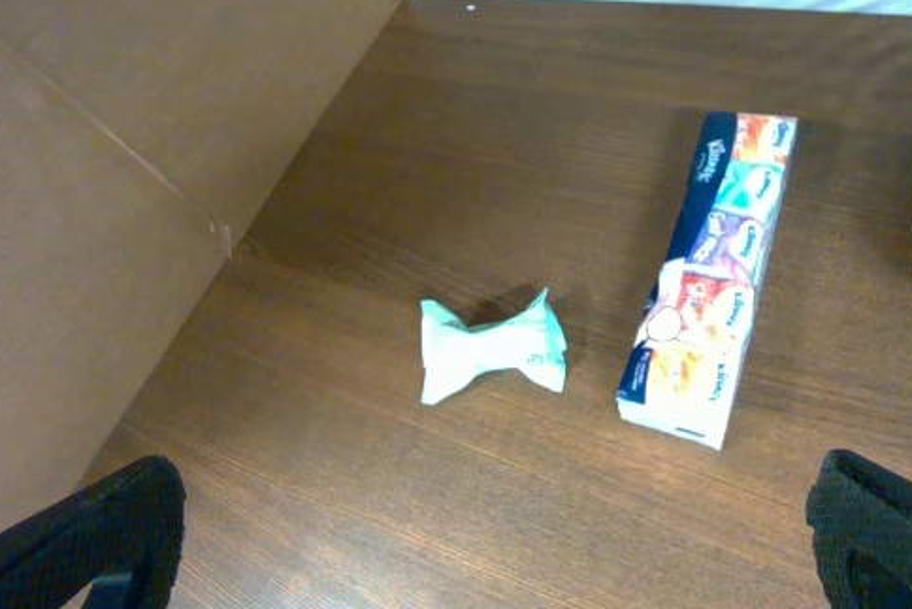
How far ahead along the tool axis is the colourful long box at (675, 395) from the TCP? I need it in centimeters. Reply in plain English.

Ignoring sideways offset, the colourful long box at (675, 395) is ahead of the fingertips along the approach axis by 25.7 cm.

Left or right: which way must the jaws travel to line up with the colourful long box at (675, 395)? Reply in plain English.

Horizontally, the colourful long box at (675, 395) is offset from the gripper to the right.

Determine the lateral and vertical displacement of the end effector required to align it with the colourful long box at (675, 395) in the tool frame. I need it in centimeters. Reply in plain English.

The sideways and vertical offset from the gripper's axis to the colourful long box at (675, 395) is 10.5 cm to the right and 17.9 cm down.

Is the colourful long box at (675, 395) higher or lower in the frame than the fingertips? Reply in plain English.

In the frame, the colourful long box at (675, 395) appears higher than the fingertips.

